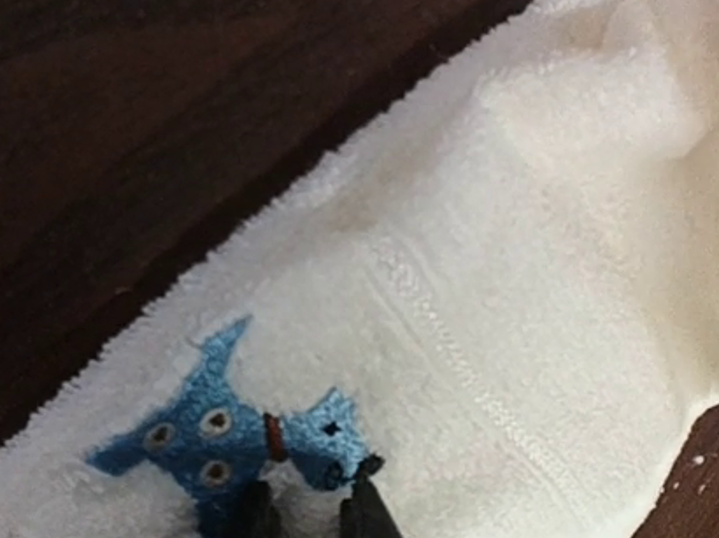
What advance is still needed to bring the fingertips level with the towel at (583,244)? 0.031 m.
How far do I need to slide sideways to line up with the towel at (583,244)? 0.053 m to the right.
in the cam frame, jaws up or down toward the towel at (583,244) Up.
